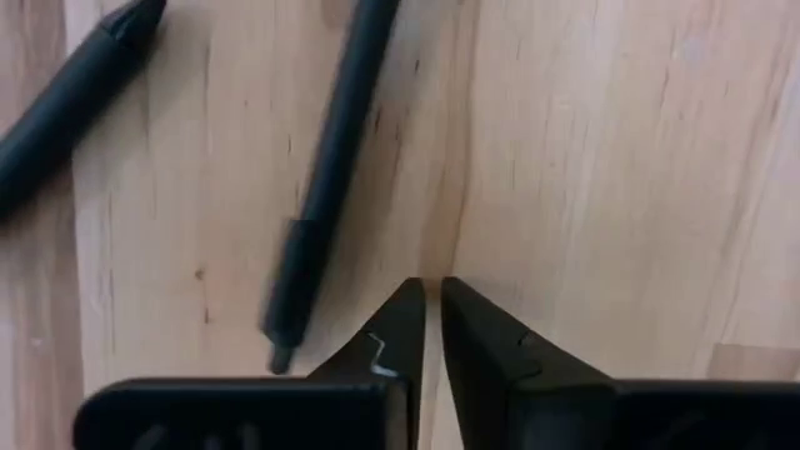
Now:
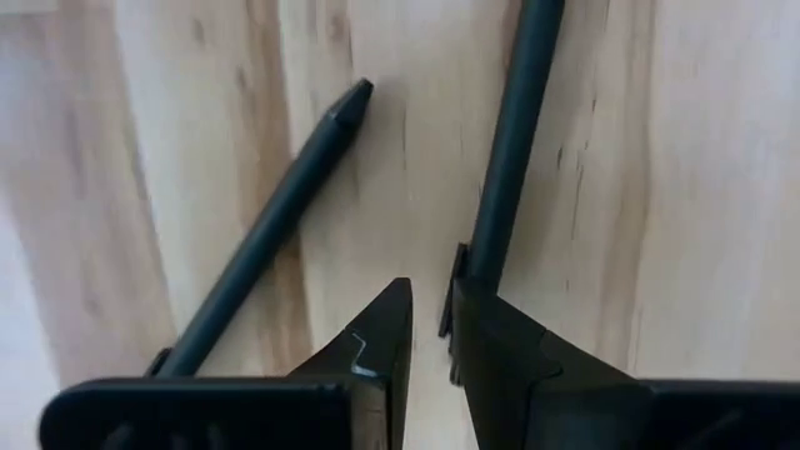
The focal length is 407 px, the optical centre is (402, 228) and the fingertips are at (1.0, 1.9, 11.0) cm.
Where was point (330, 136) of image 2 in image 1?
[110, 49]
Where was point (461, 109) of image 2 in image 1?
[275, 52]
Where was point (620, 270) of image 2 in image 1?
[438, 250]
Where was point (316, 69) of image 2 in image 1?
out of view
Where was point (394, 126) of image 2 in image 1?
[196, 54]
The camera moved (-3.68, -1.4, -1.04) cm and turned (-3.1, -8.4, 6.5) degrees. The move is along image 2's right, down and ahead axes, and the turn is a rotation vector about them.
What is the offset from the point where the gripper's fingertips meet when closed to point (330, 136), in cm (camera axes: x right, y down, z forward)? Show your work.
Match in image 1: (110, 49)
Lens distortion: small
Corrected for the turn = (110, 49) rotated by (3.1, 8.4, -6.5) degrees = (169, 69)
Shift in x = 169 - 330 = -161 px
Pixels from centre = 169 - 402 = -233 px
Depth = (focal length * move right - pixels from centre * move ahead) / shift = (407 * (-3.68) - (-233) * (-1.04)) / (-161) = (-1497.76 - 242.32) / (-161) = -1740.08 / (-161) = 10.8 cm
Right of the camera = (x - centre x) * depth / focal length = (330 - 402) * 10.8 / 407 = -1.9 cm
Down from the camera = (y - centre y) * depth / focal length = (136 - 228) * 10.8 / 407 = -2.4 cm
From the fingertips = (right, down, depth) - fingertips = (-1.9, -2.4, 10.8) - (1.0, 1.9, 11.0) = (-2.9, -4.3, -0.2) cm
Would the fingertips close on that exact spot? no
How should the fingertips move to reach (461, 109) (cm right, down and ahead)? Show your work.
Match in image 1: (275, 52)
Lens distortion: small
Corrected for the turn = (275, 52) rotated by (3.1, 8.4, -6.5) degrees = (316, 45)
Shift in x = 316 - 461 = -145 px
Pixels from centre = 316 - 402 = -86 px
Depth = (focal length * move right - pixels from centre * move ahead) / shift = (407 * (-3.68) - (-86) * (-1.04)) / (-145) = (-1497.76 - 89.44) / (-145) = -1587.2 / (-145) = 10.9 cm
Right of the camera = (x - centre x) * depth / focal length = (461 - 402) * 10.9 / 407 = 1.6 cm
Down from the camera = (y - centre y) * depth / focal length = (109 - 228) * 10.9 / 407 = -3.2 cm
From the fingertips = (right, down, depth) - fingertips = (1.6, -3.2, 10.9) - (1.0, 1.9, 11.0) = (0.6, -5.1, -0.1) cm
Would the fingertips close on that exact spot? no
